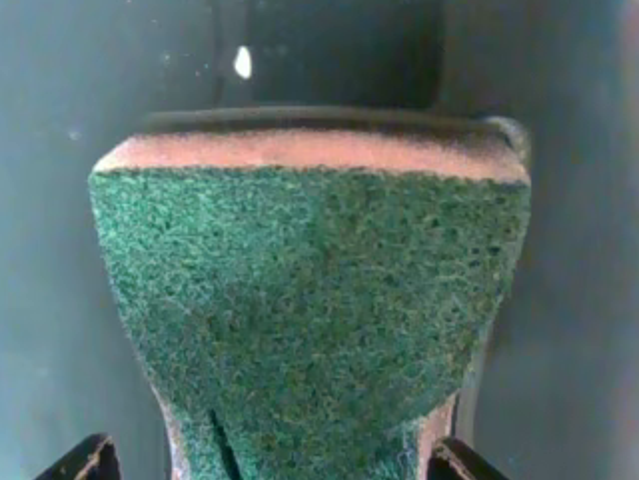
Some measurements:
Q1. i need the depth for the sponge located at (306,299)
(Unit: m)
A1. 0.079

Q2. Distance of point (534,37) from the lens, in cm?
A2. 9.7

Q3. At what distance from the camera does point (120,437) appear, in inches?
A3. 4.8

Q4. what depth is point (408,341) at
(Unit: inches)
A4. 3.2

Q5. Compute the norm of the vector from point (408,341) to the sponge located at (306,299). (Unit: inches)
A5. 0.5

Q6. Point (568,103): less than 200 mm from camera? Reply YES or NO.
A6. YES

